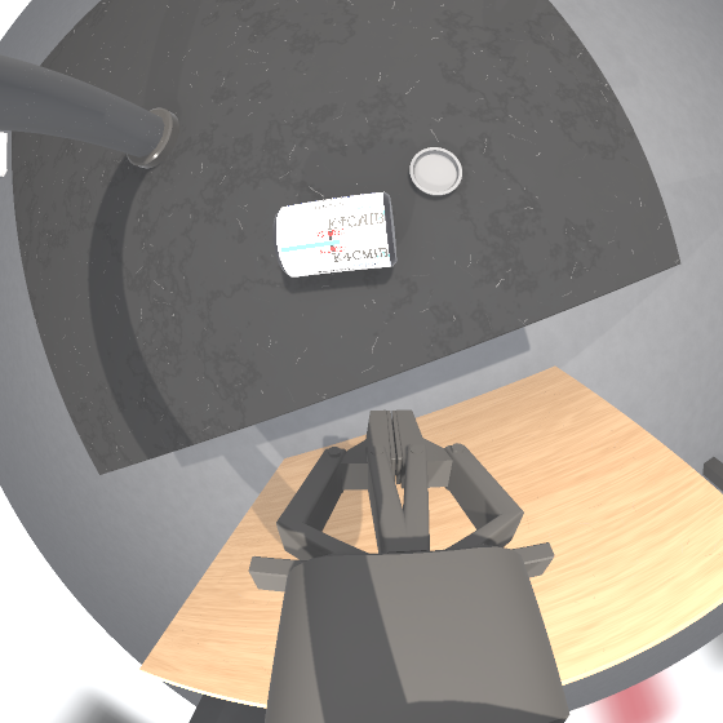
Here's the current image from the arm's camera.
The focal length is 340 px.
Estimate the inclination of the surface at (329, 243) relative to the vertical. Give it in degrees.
71°

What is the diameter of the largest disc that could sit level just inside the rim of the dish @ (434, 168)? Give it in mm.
49 millimetres

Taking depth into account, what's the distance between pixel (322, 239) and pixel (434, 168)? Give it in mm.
154 millimetres

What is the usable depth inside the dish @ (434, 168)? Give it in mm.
8 millimetres

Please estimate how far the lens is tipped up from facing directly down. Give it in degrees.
16°

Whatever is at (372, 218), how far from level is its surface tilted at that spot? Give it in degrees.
8°

